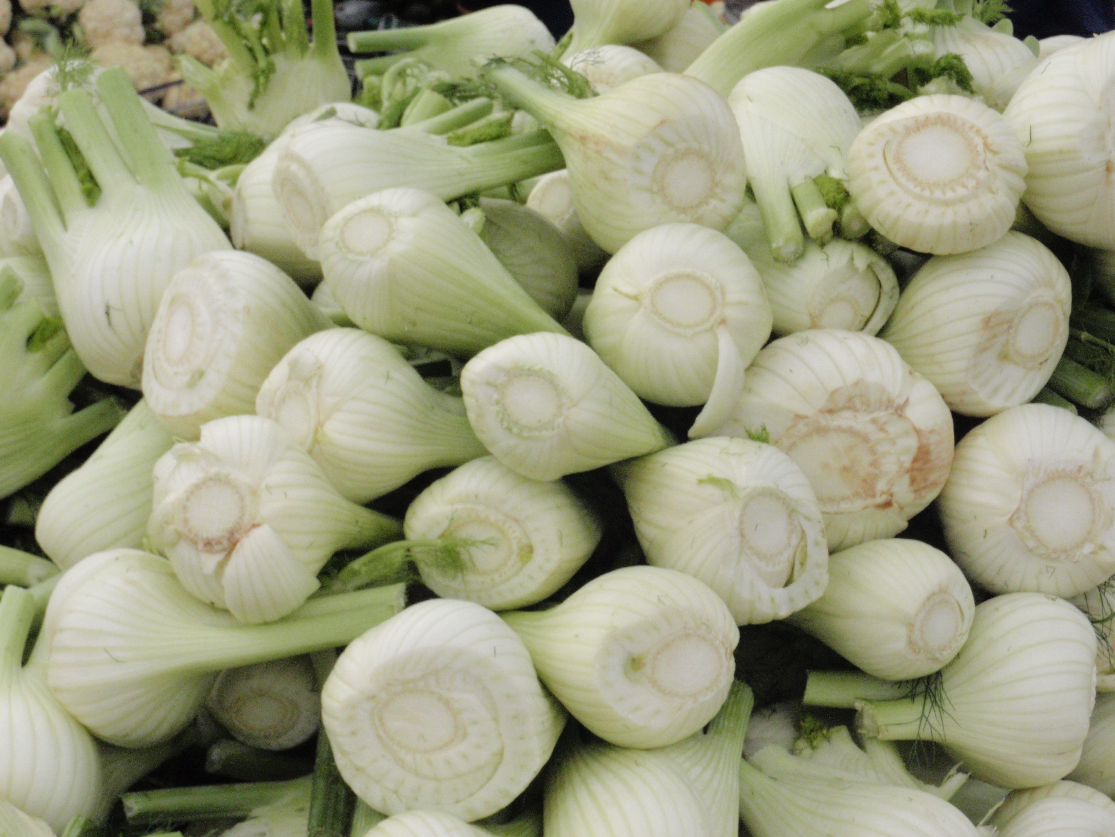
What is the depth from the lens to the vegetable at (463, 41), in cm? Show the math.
Edge pixels: (355, 66), (549, 31)
Real size across the view ≈ 12.7 cm
Apparent size = √((549 − 355)² + (66 − 31)²) = 197 px
Focal length ≈ 2250 px
Distance = focal length × real size ÷ apparent size = 2250 × 12.7 ÷ 197 = 145.1 cm
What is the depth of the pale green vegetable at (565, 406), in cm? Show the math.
Edge pixels: (475, 434), (631, 390)
Real size across the view ≈ 8.3 cm
Apparent size = √((631 − 475)² + (434 − 390)²) = 162 px
Distance = focal length × real size ÷ apparent size = 2250 × 8.3 ÷ 162 = 115.3 cm
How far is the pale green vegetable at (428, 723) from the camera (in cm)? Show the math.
Edge pixels: (321, 709), (565, 711)
Real size across the view ≈ 11.8 cm
Apparent size = √((565 − 321)² + (711 − 709)²) = 244 px
Distance = focal length × real size ÷ apparent size = 2250 × 11.8 ÷ 244 = 108.8 cm
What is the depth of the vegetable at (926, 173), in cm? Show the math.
Edge pixels: (846, 169), (1027, 169)
Real size across the view ≈ 10.0 cm
Apparent size = 1027 − 846 = 181 px
Distance = focal length × real size ÷ apparent size = 2250 × 10.0 ÷ 181 = 124.3 cm
